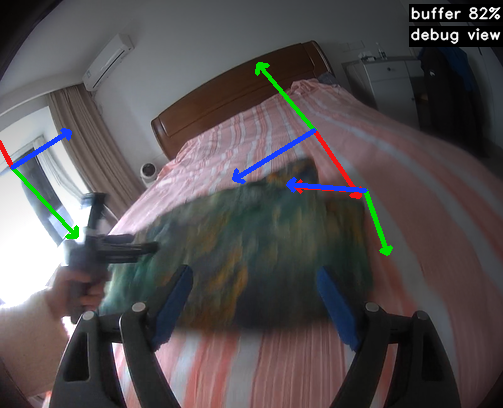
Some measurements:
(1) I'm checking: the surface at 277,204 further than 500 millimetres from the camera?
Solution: No
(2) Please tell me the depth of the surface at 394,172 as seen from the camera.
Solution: 271 millimetres
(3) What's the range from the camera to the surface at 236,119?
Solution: 1421 millimetres
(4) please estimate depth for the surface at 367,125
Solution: 486 millimetres
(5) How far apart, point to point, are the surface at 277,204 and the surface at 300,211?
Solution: 43 millimetres
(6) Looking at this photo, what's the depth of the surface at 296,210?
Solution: 220 millimetres
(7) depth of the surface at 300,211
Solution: 213 millimetres
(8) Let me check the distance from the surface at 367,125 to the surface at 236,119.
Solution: 1162 millimetres
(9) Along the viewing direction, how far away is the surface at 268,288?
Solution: 163 millimetres
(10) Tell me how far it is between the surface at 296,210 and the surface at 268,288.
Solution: 98 millimetres
